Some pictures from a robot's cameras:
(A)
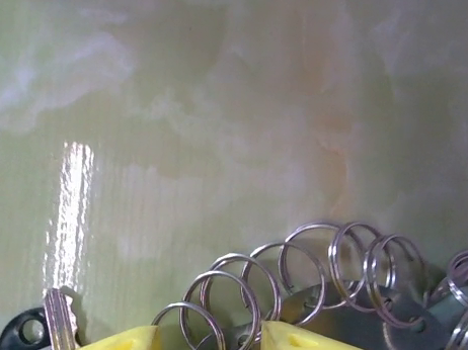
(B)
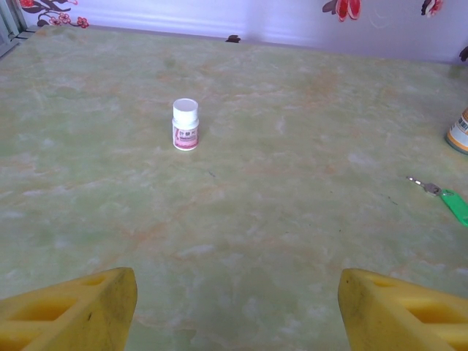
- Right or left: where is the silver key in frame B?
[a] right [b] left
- [a]
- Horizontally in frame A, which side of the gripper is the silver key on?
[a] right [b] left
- [b]
